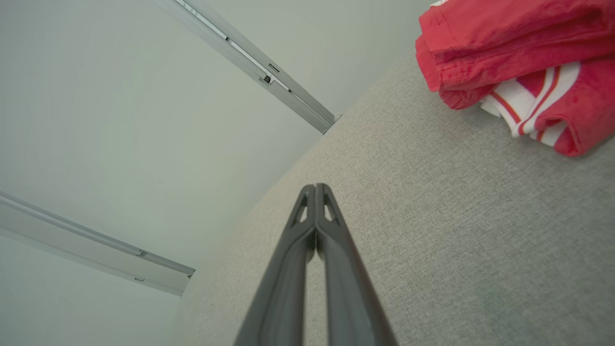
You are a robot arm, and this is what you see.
**What is the distance between the camera and the spot at (385,127) in cm? Format: JSON**
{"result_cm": 29.7}

**Of the two, the spot at (379,283) and the spot at (311,170), which is closest to the camera? Format: JSON**
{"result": "spot at (379,283)"}

**Does the camera see the spot at (489,281) from a shorter distance than the spot at (272,109)? Format: JSON**
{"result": true}

**How far back from the lens is the spot at (473,16) in cm? Format: JSON**
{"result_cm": 16.0}

**Depth reading at the spot at (556,299) in cm? Format: JSON**
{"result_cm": 11.6}

**How far is the spot at (489,281) from the spot at (379,283) in cm? Format: JSON**
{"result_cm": 7.8}

